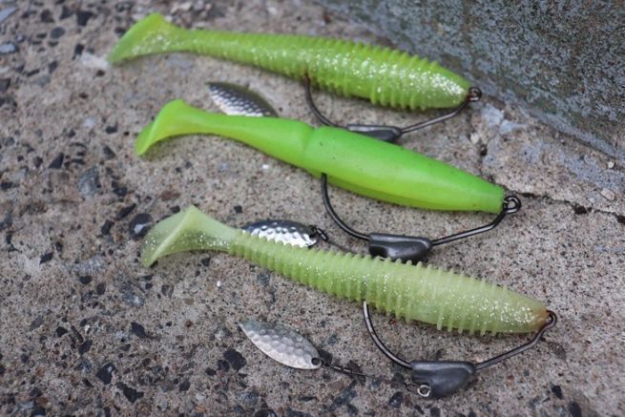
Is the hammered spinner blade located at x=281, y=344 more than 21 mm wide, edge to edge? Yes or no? No.
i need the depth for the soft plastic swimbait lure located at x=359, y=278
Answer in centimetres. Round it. In camera coordinates, the soft plastic swimbait lure located at x=359, y=278 has a depth of 32 cm.
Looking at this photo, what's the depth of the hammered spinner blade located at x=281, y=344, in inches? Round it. The hammered spinner blade located at x=281, y=344 lies at roughly 13 in from the camera.
